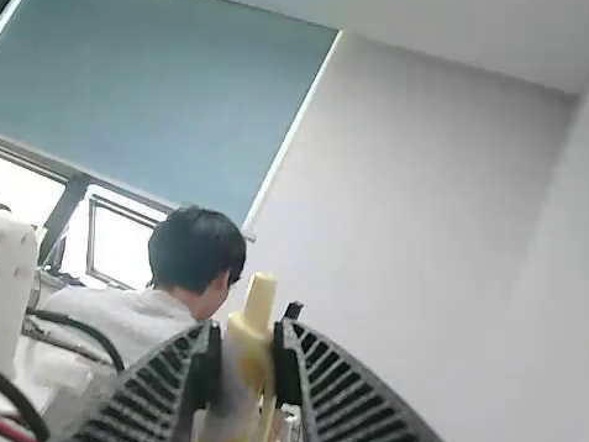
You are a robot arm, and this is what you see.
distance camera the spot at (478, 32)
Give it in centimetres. 189 centimetres
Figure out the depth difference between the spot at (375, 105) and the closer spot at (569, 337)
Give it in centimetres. 60 centimetres
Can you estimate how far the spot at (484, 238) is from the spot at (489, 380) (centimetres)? 49 centimetres
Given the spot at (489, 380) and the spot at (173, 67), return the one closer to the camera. The spot at (489, 380)
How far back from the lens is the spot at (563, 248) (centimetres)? 161 centimetres
